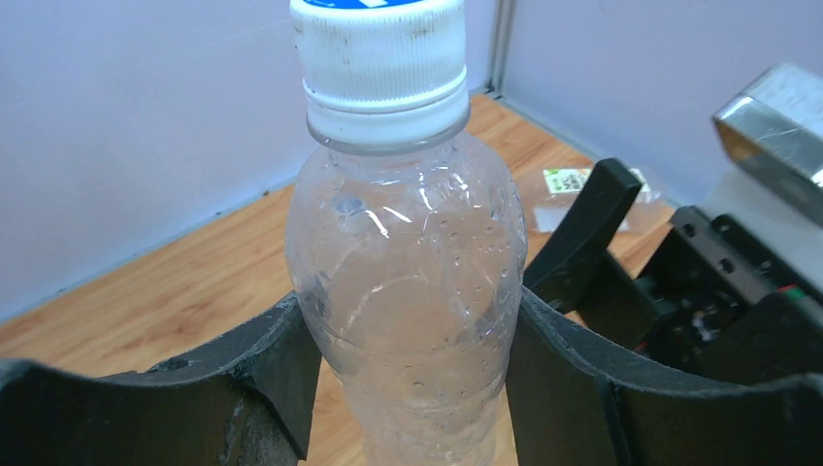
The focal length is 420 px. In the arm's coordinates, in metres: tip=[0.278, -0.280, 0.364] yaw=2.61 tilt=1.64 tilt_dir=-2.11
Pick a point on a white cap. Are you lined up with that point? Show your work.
White cap: at (381, 48)
Spot straight below the gripper: below the picture
Error right in the picture ~ -0.003 m
Error up in the picture ~ -0.025 m, after correcting for the viewing angle (in raw pixels, the point is above the landing spot)
Picture right, in the arm's axes = (cos(yaw), sin(yaw)) = (cos(2.61), sin(2.61)) = (-0.862, 0.507)
Picture up, in the arm's axes = (-sin(yaw), cos(yaw)) = (-0.507, -0.862)
Move = error right * picture right + error up * picture up = -0.003 * (-0.862, 0.507) + (-0.025) * (-0.507, -0.862) = (0.015, 0.020) m
Target = tip + move = (0.278, -0.280) + (0.015, 0.020) = (0.293, -0.260) m
Length of the move = sqrt(0.015**2 + 0.020**2) = 0.025 m
Lined up (within 0.02 m)? 0.025 >= 0.02, so no
